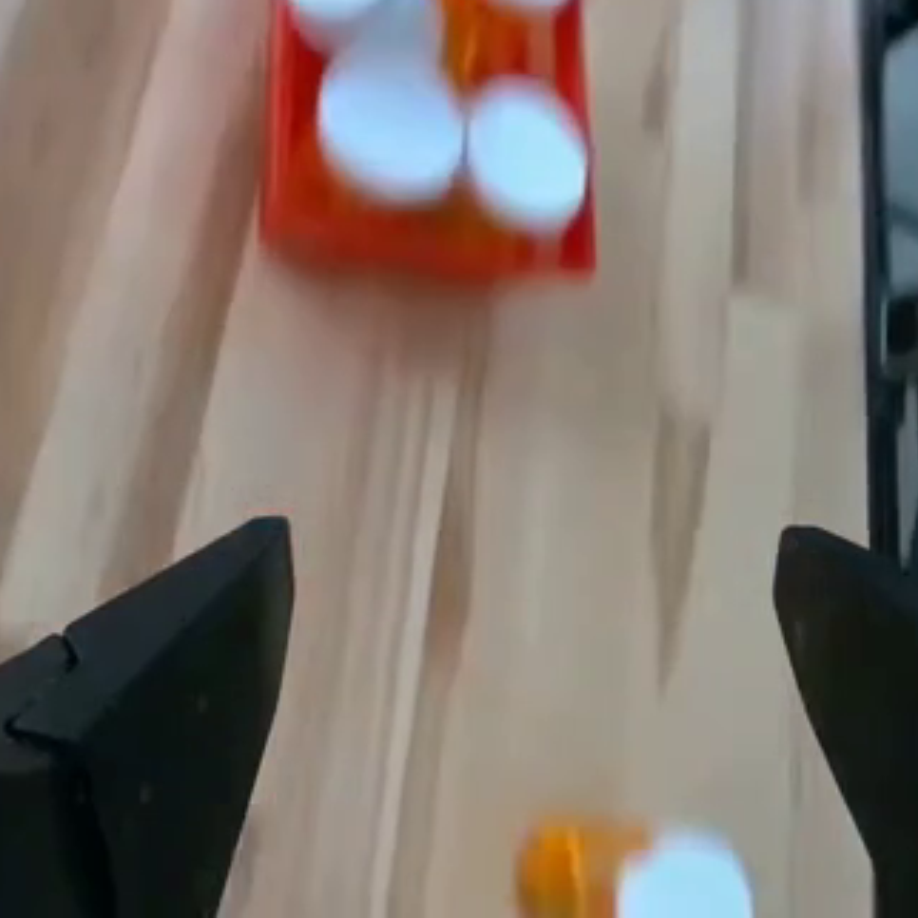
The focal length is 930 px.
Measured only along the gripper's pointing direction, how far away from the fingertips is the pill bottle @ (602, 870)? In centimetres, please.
About 11.9 cm.
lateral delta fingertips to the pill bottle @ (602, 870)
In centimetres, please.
Right: 3.1 cm.
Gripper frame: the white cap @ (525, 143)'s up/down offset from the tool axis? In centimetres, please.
Up: 3.5 cm.
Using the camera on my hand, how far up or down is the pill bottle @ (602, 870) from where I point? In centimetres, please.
Down: 17.1 cm.
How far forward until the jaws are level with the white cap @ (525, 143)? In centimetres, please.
About 21.1 cm.
